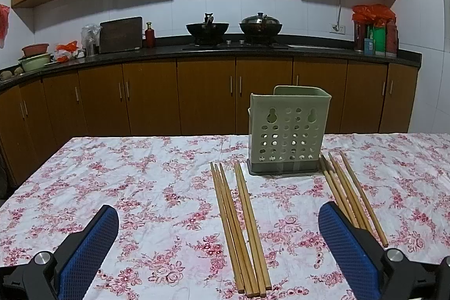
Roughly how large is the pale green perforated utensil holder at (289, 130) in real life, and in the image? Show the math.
Real size ~ 15.9 cm
Opposite edges: (288, 173), (290, 85)
Size in pixels = sqrt((290 - 288)**2 + (173 - 85)**2) = 88 px
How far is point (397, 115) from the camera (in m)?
1.610
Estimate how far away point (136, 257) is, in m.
0.251
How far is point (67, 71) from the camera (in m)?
1.500
